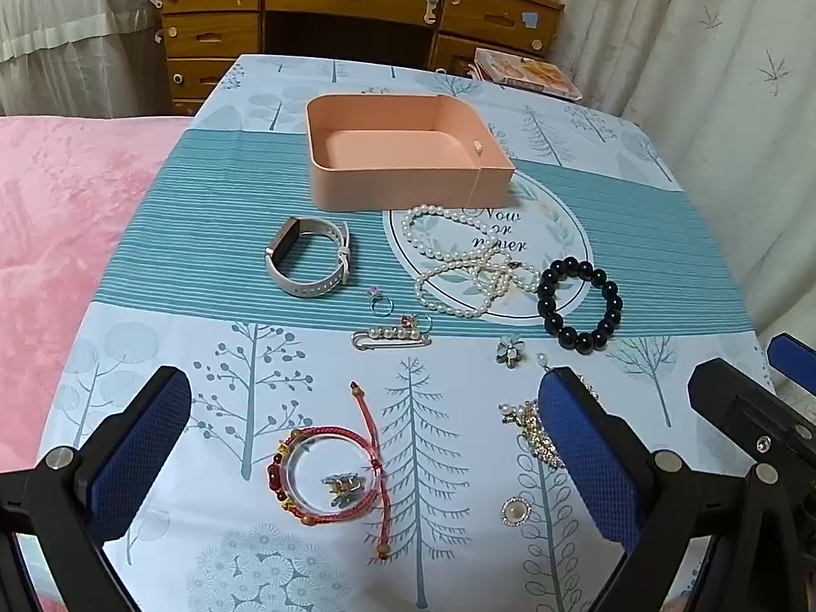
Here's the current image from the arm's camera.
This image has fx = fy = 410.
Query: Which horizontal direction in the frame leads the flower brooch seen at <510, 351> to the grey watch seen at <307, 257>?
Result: left
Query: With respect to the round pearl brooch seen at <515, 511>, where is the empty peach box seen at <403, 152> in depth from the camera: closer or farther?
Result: farther
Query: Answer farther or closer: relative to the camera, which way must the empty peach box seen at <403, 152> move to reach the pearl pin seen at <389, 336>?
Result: closer
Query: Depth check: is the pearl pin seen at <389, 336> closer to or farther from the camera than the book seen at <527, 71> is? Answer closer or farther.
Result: closer
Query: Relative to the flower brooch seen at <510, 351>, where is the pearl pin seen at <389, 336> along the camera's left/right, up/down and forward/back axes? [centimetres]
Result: 8.6 to the left; 1.3 up; 0.2 forward
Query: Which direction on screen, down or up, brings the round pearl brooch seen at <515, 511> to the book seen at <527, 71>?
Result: up
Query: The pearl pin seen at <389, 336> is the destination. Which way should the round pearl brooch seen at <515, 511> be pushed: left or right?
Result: left
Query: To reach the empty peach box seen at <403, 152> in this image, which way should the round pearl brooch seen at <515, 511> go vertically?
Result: up
